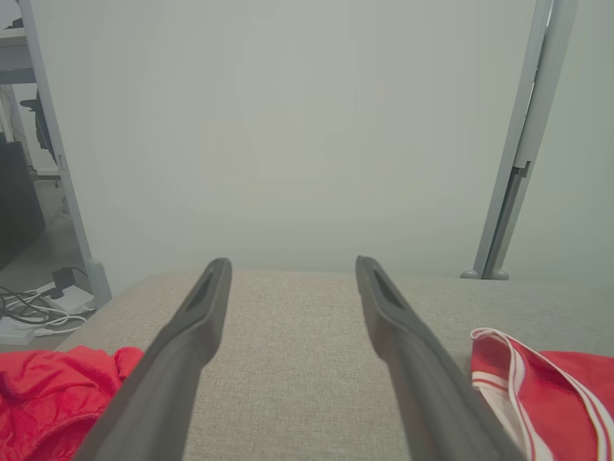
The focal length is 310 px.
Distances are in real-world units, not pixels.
| pixel x=274, y=237 to pixel x=248, y=346 dist | 44.3 cm |
| pixel x=248, y=346 camera distance | 31.9 cm |
| viewer distance to pixel x=499, y=201 | 70.5 cm |
| pixel x=580, y=97 depth from viewpoint | 61.6 cm |
| est. distance pixel x=499, y=201 to pixel x=580, y=97 | 24.2 cm |
| pixel x=531, y=127 depth | 64.9 cm |
| sensor-to-pixel x=226, y=178 distance | 70.1 cm |
| pixel x=274, y=237 depth value | 75.0 cm |
